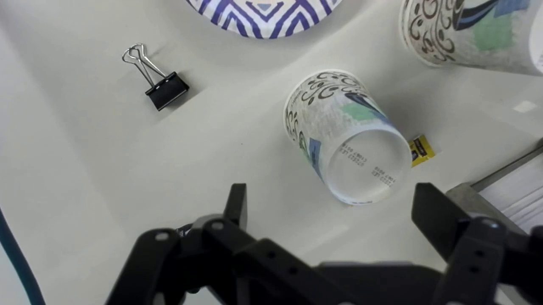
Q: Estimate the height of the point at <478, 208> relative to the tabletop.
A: About 4.2 cm
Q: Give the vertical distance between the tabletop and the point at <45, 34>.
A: About 0.0 cm
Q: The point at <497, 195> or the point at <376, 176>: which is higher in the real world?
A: The point at <376, 176>
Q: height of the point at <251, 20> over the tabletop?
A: About 3.1 cm
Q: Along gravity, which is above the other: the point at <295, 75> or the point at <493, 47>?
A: The point at <493, 47>
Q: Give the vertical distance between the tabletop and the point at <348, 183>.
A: About 10.8 cm
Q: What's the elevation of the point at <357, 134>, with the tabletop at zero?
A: About 10.5 cm
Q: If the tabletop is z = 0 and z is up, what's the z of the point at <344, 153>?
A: About 10.5 cm
